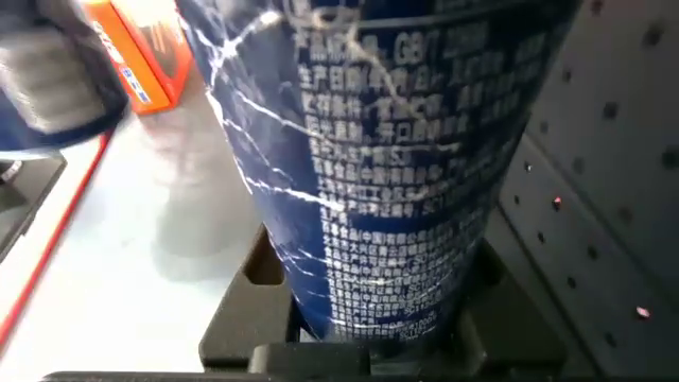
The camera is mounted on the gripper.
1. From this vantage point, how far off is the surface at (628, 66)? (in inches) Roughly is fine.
4in
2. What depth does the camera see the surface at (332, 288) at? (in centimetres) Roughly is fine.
6cm
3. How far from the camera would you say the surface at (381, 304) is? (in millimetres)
66mm
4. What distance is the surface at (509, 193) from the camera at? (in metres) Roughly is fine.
0.19m
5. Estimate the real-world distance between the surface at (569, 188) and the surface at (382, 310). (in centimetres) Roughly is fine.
12cm
